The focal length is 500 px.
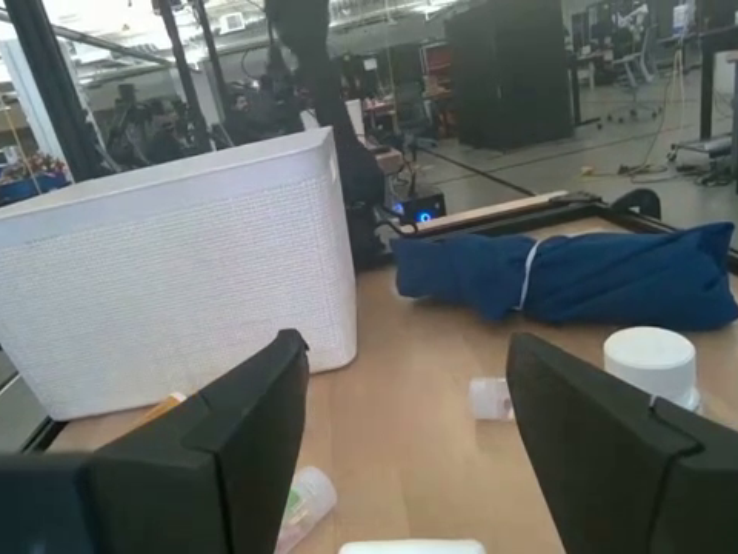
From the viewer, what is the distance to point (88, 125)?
683 millimetres

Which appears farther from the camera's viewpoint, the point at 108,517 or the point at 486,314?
the point at 486,314

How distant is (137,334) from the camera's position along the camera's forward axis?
18.29 inches

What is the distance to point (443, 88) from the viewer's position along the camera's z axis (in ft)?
17.645

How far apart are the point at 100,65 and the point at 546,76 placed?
13.895ft

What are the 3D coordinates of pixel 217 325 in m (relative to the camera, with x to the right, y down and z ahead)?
(-0.142, 0.045, 0.465)

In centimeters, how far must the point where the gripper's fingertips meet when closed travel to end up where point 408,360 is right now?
38.4

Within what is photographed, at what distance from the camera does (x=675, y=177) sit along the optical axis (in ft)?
12.364

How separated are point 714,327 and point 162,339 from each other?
49.6 cm

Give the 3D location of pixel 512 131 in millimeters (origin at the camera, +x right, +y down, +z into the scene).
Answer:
(1565, -1584, 5414)

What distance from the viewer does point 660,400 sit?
0.243 ft

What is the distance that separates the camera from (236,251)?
43.6 centimetres

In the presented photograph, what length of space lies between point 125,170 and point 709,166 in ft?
13.539

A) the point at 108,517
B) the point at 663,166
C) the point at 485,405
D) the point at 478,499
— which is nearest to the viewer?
the point at 108,517

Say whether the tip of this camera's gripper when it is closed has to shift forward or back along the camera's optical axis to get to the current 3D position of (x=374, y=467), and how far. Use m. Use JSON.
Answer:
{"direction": "forward", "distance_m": 0.251}

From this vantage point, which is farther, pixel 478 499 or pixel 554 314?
pixel 554 314

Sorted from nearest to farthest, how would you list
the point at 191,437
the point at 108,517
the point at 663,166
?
the point at 108,517
the point at 191,437
the point at 663,166

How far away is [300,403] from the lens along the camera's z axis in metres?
0.095

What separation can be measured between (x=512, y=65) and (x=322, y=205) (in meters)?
5.432

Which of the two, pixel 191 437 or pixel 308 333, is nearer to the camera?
pixel 191 437

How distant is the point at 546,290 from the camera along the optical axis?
48.5 centimetres

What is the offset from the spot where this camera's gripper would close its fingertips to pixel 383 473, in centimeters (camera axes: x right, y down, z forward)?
(0.1, 12.1, 24.2)

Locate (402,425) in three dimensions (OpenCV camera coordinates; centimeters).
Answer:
(2.6, 11.9, 39.8)

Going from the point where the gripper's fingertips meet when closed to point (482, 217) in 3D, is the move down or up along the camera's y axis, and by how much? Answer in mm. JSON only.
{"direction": "up", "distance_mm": 118}

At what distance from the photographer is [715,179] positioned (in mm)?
3519

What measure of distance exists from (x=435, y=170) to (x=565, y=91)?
160.5 cm

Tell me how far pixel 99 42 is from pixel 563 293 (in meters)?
4.443
